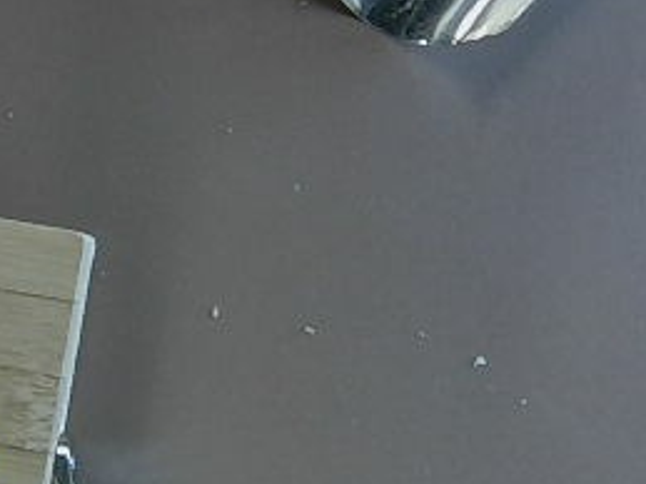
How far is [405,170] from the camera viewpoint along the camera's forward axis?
1.167 ft

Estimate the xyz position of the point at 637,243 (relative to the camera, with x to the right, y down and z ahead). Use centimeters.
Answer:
(9.5, 0.0, 36.0)

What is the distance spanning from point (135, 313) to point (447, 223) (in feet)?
0.324

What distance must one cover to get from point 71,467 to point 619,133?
194 millimetres

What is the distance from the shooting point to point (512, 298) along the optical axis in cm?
35.7

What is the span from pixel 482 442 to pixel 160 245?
0.114 m

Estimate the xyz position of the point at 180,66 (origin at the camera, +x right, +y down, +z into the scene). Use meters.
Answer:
(-0.044, -0.054, 0.352)

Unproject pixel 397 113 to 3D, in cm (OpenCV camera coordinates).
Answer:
(2.3, -3.9, 35.6)

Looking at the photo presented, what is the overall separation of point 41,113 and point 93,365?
0.259 ft

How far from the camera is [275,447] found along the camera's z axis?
1.148 ft

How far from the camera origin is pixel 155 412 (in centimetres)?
34.8

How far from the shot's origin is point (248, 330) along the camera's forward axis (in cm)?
35.1

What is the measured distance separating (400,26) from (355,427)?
12.2 centimetres

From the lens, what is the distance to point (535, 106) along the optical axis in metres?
0.359

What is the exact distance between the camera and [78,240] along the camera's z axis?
333mm

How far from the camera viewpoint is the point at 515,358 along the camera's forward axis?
1.168 ft

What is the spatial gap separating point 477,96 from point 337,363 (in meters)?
0.092

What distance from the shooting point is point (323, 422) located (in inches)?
13.83
